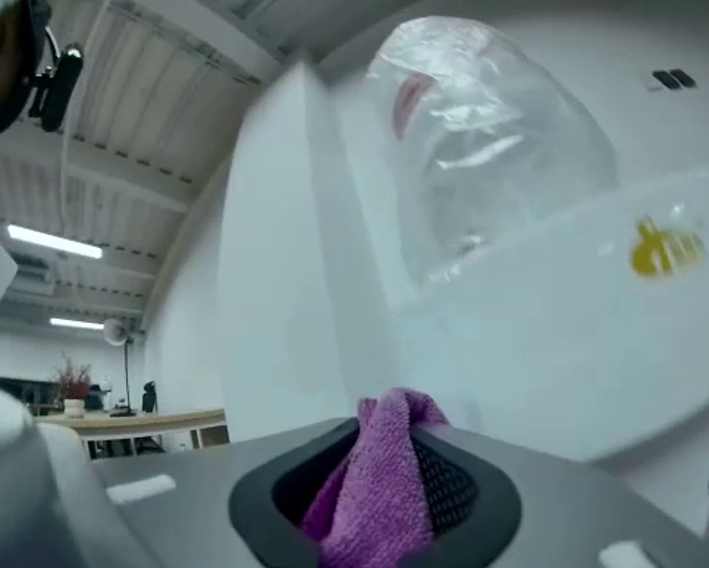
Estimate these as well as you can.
Pixel [256, 306] is how far from the camera in mm? Answer in JSON.
Answer: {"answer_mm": 579}
Quick one: depth of pixel [307, 146] in mm? Answer in JSON.
Answer: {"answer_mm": 621}
How far does the camera sit from pixel [474, 119] in mm? Answer in JSON.
Answer: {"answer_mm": 152}
Report the point-to-point distance between pixel [474, 119] and pixel [317, 178]. [mm] Answer in JSON.
Answer: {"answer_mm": 489}
Pixel [217, 441] is how far from pixel [307, 146] in mm? Answer in JSON.
Answer: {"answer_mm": 1636}
Along the viewing direction, how far away is pixel [248, 350] in mm? Answer in JSON.
Answer: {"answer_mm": 564}
